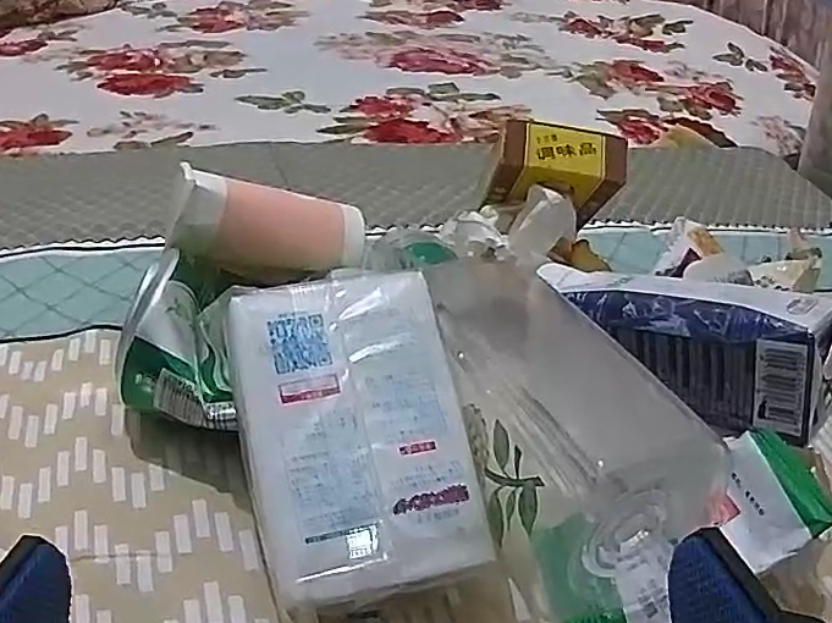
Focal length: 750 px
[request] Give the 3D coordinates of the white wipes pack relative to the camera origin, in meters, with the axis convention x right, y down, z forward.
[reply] (-0.006, 0.027, 0.207)
